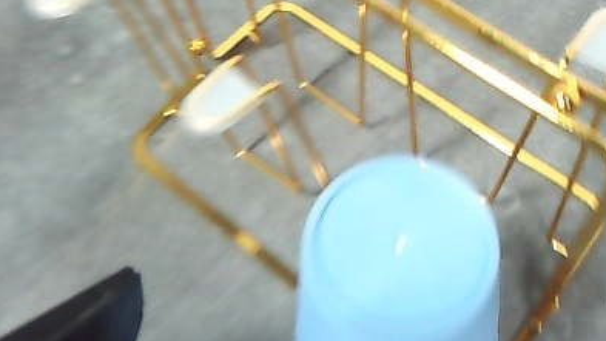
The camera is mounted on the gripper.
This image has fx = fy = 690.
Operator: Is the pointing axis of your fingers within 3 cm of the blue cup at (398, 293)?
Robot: no
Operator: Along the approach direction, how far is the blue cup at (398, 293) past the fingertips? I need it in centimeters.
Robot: about 5.5 cm
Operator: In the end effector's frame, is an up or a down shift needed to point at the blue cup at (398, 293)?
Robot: down
